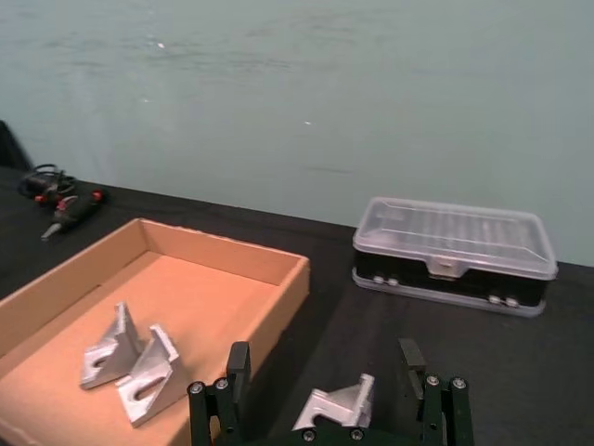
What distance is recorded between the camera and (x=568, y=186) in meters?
0.559

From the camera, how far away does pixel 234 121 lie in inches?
30.00

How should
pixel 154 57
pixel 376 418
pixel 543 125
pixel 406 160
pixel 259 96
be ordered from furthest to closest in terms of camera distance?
1. pixel 154 57
2. pixel 259 96
3. pixel 406 160
4. pixel 543 125
5. pixel 376 418

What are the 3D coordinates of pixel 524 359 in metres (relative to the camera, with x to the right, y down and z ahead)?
(0.165, 0.098, 0.262)

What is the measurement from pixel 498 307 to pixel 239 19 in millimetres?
621

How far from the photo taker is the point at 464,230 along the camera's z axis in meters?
0.323

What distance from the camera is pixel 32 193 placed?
19.63 inches

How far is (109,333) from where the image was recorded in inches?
10.82

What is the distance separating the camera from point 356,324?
300 millimetres

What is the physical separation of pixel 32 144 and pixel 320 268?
1.168 metres

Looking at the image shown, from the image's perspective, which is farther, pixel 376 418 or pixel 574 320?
pixel 574 320

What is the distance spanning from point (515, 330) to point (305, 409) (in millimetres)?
179

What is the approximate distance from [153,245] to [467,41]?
51.1cm

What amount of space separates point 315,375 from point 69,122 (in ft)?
3.431

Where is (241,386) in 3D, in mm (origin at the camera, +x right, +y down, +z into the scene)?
(-21, 62, 138)

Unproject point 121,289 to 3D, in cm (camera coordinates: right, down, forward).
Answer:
(-17.0, 6.3, 35.2)

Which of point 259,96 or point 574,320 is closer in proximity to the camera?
point 574,320

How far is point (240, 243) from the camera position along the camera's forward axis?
13.55 inches

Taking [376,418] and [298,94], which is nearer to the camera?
[376,418]

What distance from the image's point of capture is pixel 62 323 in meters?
0.315

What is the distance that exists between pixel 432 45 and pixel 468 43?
0.050 metres

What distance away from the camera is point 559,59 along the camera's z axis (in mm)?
491

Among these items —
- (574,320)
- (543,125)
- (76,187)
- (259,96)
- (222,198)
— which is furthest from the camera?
(222,198)
